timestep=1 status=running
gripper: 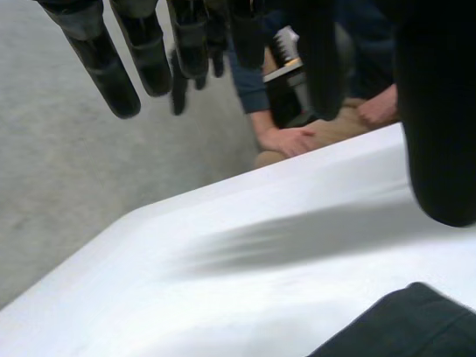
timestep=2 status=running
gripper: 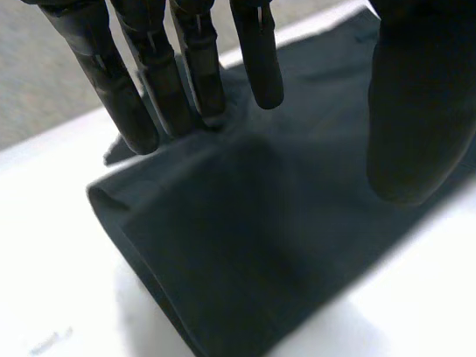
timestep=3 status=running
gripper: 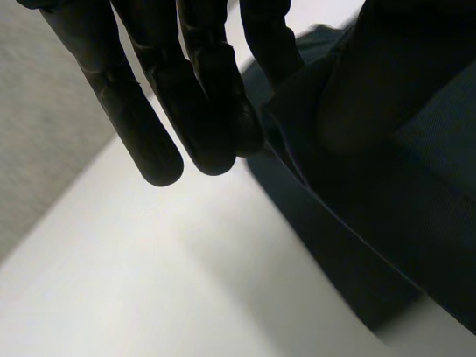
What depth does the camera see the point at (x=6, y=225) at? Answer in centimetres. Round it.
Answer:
The camera is 57 centimetres from the point at (x=6, y=225).
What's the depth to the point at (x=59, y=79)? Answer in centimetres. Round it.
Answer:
About 56 centimetres.
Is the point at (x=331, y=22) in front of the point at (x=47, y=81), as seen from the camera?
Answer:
Yes
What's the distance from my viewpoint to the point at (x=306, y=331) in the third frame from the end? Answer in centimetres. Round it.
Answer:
The depth is 22 centimetres.
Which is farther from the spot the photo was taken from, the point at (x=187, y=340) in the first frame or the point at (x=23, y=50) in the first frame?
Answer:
It would be the point at (x=23, y=50) in the first frame.
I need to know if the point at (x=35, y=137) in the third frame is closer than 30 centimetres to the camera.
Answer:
No
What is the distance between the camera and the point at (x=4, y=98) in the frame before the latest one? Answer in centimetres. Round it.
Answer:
63 centimetres from the camera.
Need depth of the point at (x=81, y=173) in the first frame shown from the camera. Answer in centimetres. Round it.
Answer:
Its depth is about 80 centimetres.
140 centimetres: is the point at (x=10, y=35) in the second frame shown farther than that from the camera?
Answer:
No
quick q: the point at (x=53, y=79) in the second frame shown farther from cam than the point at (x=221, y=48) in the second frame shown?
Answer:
No
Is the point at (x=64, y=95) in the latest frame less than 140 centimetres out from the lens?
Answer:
Yes
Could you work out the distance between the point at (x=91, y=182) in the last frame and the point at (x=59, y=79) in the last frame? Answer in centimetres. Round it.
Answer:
It's about 17 centimetres.
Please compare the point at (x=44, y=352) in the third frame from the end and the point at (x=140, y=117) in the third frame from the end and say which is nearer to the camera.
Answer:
The nearer one is the point at (x=44, y=352) in the third frame from the end.
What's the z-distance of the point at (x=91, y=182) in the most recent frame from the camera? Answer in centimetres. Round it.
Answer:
The point at (x=91, y=182) in the most recent frame sits about 56 centimetres away.
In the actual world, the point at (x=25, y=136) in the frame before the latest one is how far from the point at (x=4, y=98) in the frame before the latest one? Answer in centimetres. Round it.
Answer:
Around 8 centimetres, point to point.
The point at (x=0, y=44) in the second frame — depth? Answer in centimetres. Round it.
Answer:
Depth: 60 centimetres.
